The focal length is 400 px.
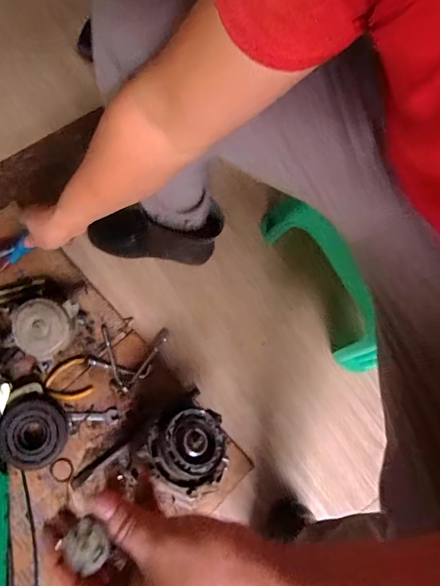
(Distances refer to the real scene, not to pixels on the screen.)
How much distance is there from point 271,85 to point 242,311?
56.0 cm

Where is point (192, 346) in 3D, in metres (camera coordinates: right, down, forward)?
(-0.057, 0.102, 0.774)

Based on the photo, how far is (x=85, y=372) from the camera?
722mm

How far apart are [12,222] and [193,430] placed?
54.7 centimetres

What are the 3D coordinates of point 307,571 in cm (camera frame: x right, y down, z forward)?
(4.7, 15.4, 23.2)

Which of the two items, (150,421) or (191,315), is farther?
(191,315)

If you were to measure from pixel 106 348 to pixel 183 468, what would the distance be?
28.3cm

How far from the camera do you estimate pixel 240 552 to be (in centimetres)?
22.9

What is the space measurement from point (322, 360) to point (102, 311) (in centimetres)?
43.1

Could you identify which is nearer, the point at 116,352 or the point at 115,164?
the point at 115,164

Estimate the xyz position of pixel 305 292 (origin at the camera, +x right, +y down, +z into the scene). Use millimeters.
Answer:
(170, -2, 855)

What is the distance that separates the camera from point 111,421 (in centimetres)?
71.0

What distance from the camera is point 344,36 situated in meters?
0.251

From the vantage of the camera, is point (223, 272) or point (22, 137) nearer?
point (223, 272)

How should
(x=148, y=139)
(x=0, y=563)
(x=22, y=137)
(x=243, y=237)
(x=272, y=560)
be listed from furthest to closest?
(x=22, y=137) > (x=243, y=237) > (x=0, y=563) > (x=148, y=139) > (x=272, y=560)

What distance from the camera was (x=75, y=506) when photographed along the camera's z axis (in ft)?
2.177

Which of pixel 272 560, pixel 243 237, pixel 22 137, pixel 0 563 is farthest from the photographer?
pixel 22 137

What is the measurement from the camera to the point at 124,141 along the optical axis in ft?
1.257

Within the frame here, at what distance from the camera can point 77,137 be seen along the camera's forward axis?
0.835 m

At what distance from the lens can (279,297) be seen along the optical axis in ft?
2.776

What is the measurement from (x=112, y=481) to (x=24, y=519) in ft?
0.523

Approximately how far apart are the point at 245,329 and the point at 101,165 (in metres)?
0.479

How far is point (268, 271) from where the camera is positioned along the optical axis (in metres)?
0.859
